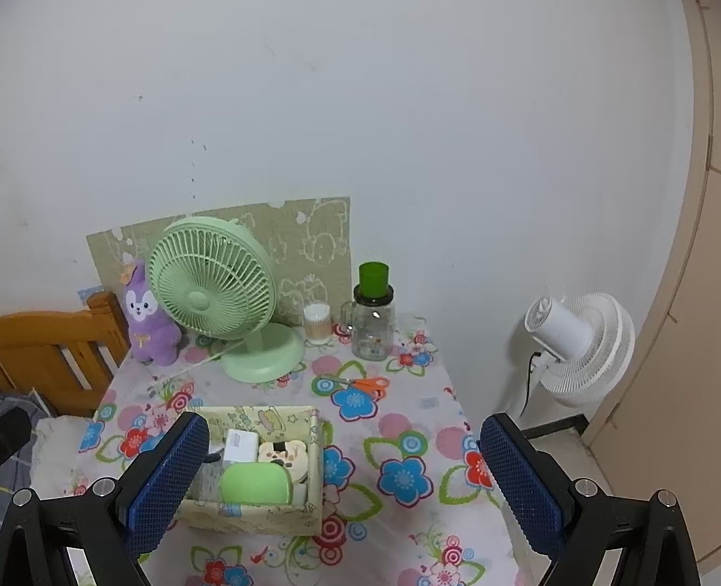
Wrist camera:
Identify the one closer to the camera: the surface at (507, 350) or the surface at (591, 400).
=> The surface at (591, 400)
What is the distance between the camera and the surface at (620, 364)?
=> 0.550m
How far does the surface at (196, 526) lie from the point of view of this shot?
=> 0.323m
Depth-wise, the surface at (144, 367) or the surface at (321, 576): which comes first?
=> The surface at (321, 576)
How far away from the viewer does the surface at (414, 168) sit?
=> 0.612m
